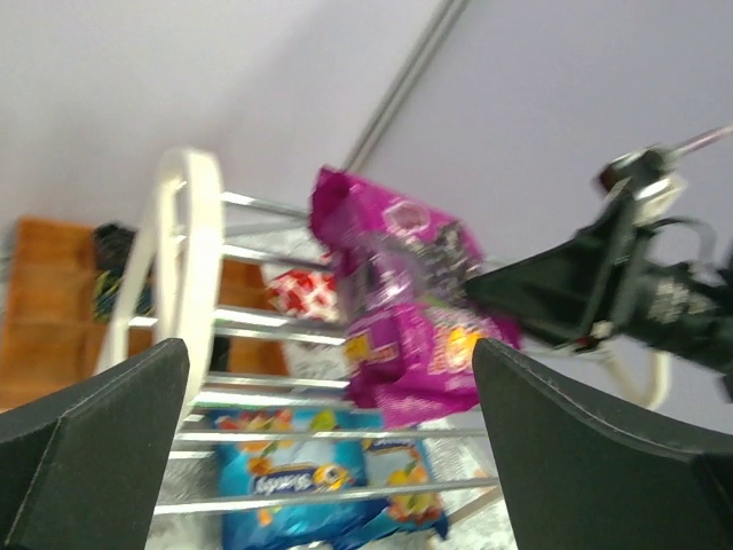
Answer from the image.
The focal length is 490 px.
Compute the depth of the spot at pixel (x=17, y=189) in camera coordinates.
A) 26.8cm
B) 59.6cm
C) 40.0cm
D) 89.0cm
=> B
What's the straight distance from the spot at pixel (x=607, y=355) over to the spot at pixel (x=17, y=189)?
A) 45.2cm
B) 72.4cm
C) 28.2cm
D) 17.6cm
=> B
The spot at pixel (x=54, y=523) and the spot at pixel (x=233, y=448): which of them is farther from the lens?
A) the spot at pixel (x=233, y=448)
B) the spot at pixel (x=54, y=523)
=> A
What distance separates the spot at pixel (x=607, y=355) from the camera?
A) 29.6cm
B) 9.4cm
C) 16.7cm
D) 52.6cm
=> D
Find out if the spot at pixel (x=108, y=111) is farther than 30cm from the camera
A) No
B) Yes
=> B
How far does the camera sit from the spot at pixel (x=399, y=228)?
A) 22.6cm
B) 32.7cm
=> B
